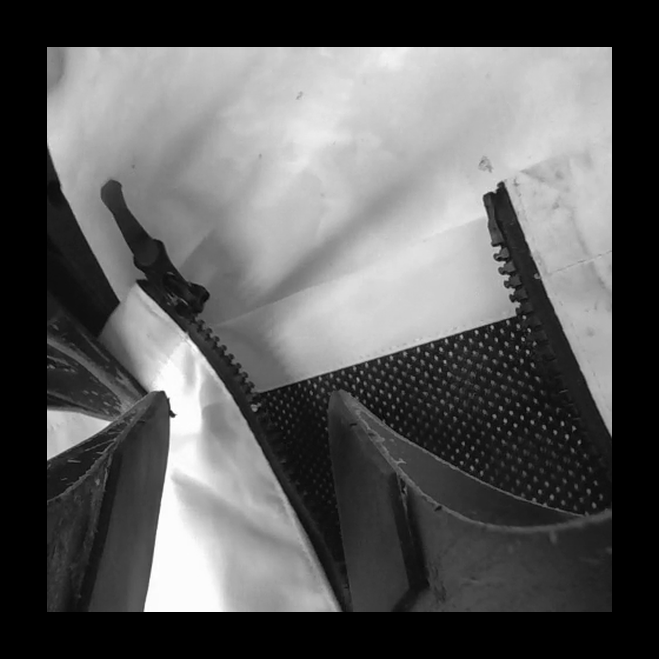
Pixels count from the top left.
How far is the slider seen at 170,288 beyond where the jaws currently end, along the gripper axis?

3.7 centimetres in the pointing direction.

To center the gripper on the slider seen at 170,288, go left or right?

The slider seen at 170,288? left.

